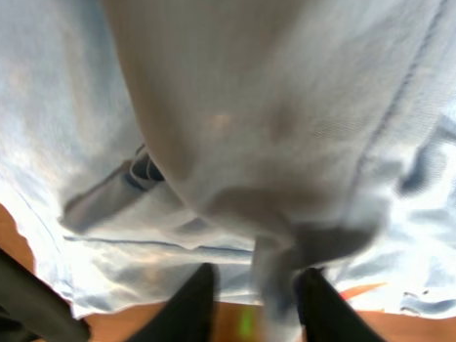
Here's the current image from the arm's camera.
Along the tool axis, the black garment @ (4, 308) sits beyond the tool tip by 5.6 inches.
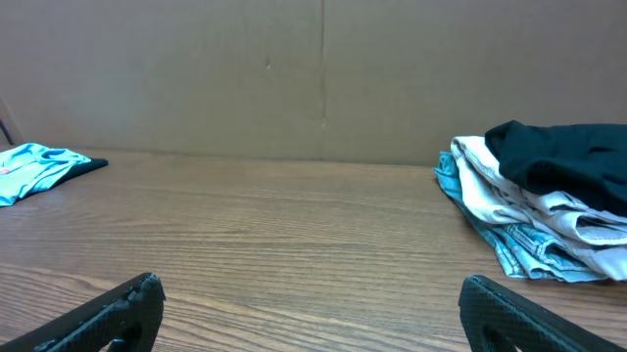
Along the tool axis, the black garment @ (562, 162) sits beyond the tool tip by 8.1 inches.
